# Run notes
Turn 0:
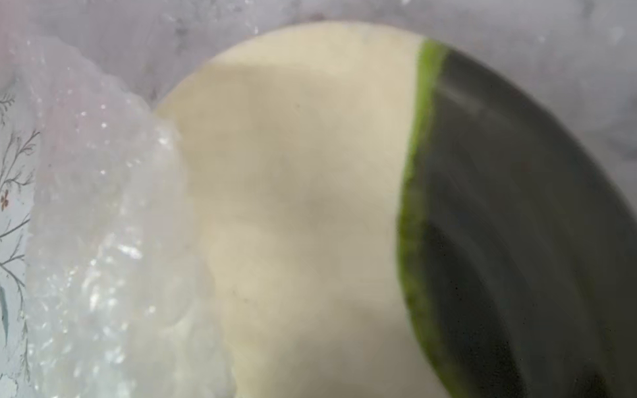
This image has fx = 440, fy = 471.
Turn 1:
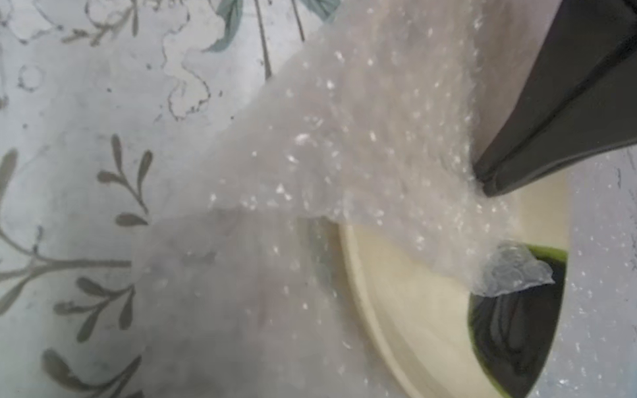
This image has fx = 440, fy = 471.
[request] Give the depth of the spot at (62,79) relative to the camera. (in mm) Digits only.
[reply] 85
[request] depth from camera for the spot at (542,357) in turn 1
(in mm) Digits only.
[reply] 206
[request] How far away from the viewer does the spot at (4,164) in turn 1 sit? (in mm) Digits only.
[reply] 76
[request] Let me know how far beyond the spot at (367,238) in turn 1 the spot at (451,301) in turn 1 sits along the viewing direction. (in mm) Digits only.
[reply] 41
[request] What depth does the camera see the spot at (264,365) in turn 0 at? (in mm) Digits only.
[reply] 117
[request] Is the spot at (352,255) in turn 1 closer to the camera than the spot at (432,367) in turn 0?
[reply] nope
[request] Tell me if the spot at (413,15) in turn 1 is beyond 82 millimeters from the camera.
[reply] yep
